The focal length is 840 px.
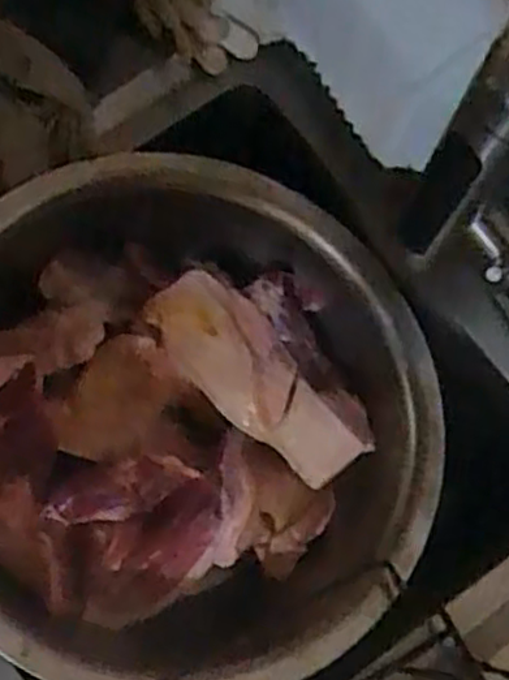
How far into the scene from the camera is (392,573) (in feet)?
2.072

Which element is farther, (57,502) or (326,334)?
(326,334)

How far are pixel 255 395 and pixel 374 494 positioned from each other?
0.433 ft

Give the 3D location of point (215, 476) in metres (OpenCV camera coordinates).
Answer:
(-0.034, 0.117, 0.711)

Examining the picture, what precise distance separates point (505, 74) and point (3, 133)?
372 millimetres

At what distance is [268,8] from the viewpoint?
0.702 metres

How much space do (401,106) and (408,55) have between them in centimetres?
3.5

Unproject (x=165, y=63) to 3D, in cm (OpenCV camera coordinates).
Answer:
(-7.5, -22.7, 71.9)

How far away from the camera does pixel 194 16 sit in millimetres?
701

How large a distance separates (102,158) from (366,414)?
305 millimetres

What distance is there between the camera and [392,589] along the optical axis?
0.632m

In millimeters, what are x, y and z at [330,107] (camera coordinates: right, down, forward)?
(58, -183, 702)

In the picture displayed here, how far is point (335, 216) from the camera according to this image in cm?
72.6

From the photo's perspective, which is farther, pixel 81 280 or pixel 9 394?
pixel 81 280

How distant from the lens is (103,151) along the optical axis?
66.5cm

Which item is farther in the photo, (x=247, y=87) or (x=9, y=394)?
(x=247, y=87)

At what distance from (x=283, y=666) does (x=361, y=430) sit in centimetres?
21.5

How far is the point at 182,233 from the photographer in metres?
0.753

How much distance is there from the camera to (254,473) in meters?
0.688

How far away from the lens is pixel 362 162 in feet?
2.261

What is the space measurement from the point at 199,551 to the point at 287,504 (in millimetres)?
86
